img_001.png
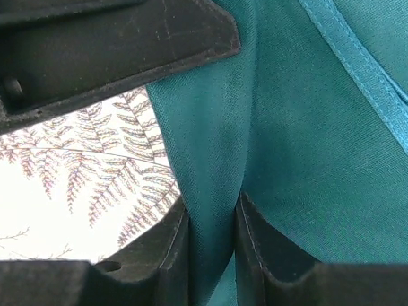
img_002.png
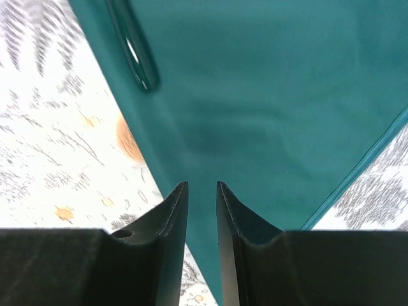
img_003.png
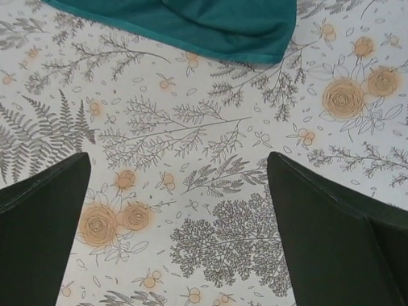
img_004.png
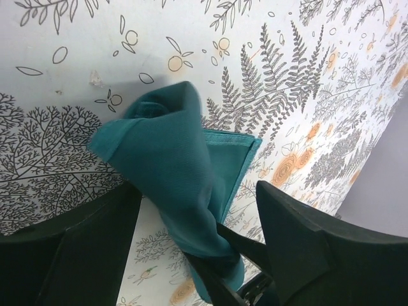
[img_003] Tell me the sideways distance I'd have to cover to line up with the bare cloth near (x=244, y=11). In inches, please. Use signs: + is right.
2.6
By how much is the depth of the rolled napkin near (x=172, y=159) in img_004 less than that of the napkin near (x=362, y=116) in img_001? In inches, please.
1.1
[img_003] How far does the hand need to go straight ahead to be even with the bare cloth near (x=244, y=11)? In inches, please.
8.1
